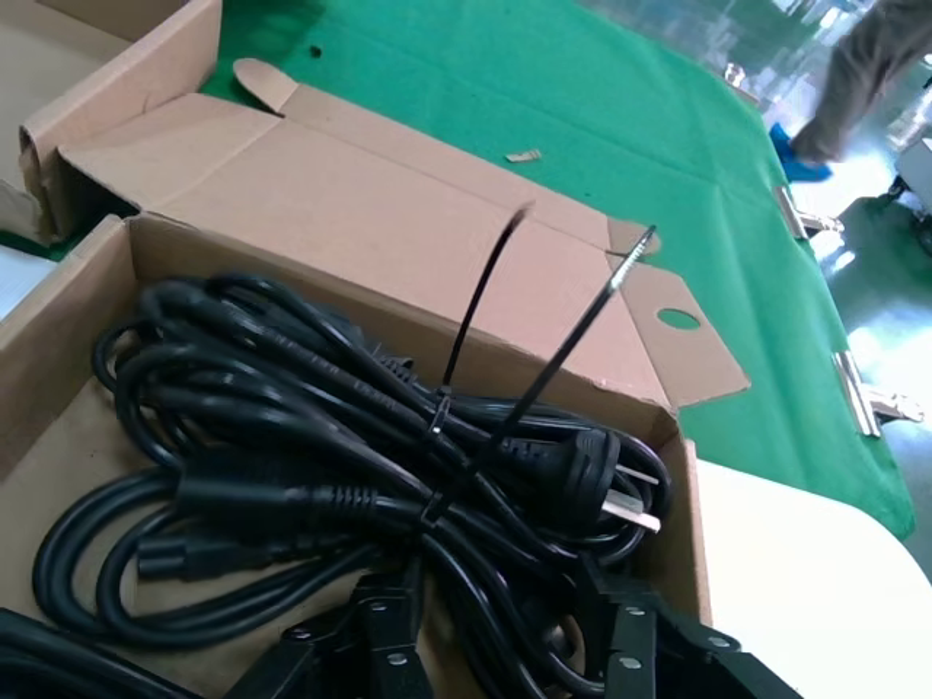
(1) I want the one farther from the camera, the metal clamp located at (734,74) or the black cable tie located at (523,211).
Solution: The metal clamp
